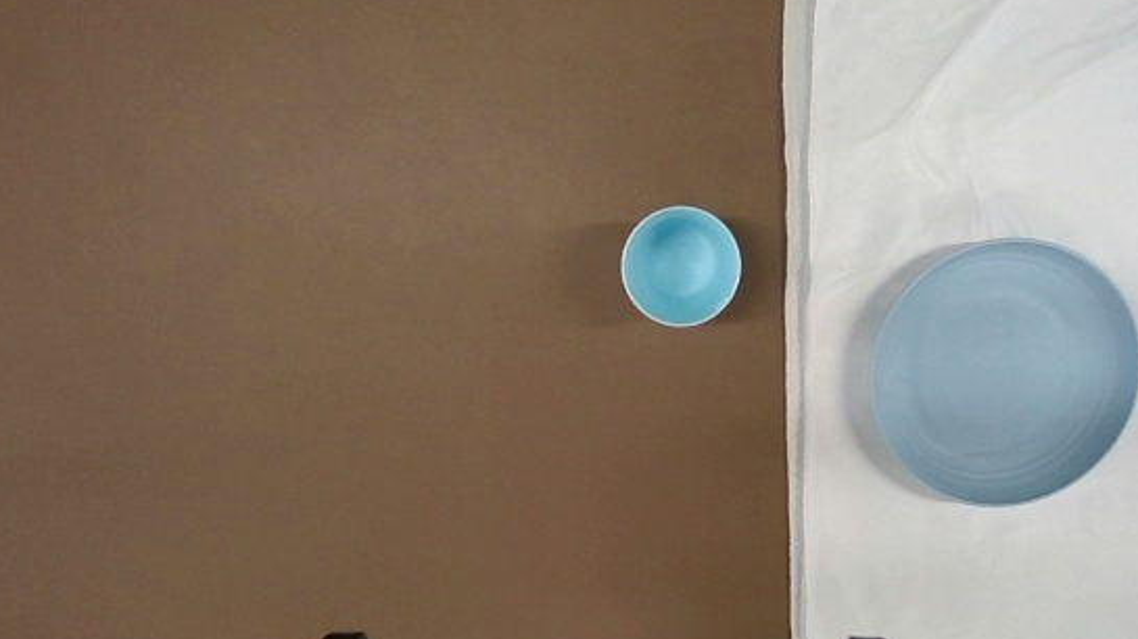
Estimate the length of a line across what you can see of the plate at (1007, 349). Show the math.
True span ≈ 19.4 cm
Edges: (1006, 241), (1006, 504)
Span in the image = 504 - 241 = 263 px
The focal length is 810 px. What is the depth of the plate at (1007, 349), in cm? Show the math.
Distance from the camera = focal length * true span / span in the image = 810 * 19.4 / 263 = 59.7 cm
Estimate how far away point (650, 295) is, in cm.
58.6
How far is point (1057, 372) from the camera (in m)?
0.595
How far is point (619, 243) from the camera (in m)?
0.596
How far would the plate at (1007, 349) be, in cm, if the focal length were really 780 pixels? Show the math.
Distance from the camera = focal length * true span / span in the image = 780 * 19.4 / 263 = 57.5 cm
